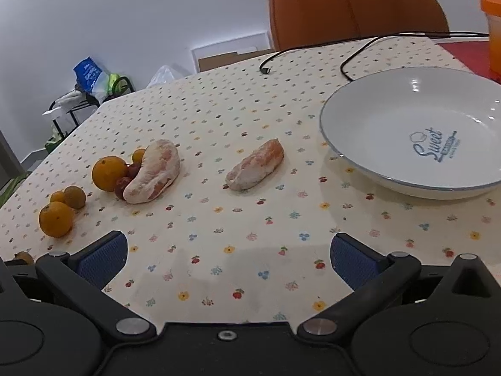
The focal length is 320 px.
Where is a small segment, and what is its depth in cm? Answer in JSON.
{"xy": [255, 164], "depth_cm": 27.6}
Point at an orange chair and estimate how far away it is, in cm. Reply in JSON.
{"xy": [354, 1], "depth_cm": 66.1}
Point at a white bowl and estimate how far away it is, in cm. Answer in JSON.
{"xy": [483, 114], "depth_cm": 23.8}
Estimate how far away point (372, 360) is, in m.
0.043
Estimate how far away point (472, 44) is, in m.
0.412
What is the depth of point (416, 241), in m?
0.180
